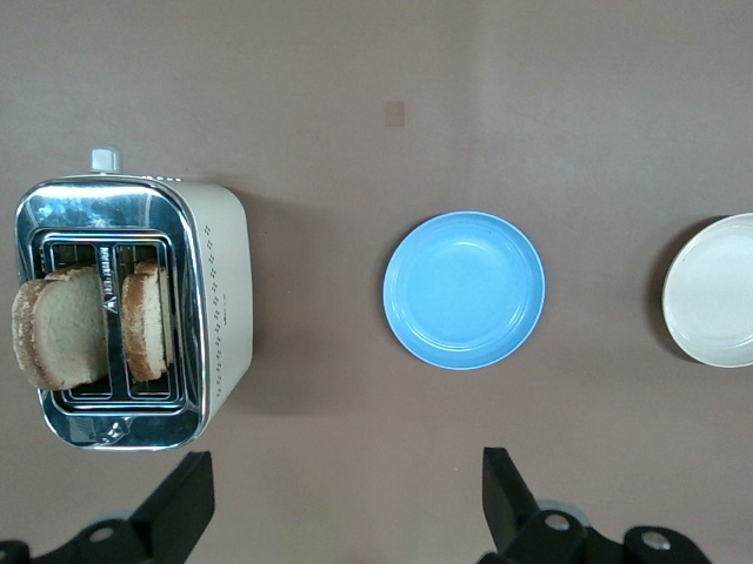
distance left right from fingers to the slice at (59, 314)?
left 0.252 m
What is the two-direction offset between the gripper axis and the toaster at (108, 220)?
left 0.214 m / up 0.099 m
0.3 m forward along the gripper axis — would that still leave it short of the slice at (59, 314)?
no
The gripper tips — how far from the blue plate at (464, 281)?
approx. 0.427 m
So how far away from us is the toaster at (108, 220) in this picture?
approx. 0.374 m
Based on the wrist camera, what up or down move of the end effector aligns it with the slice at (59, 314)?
up 0.022 m
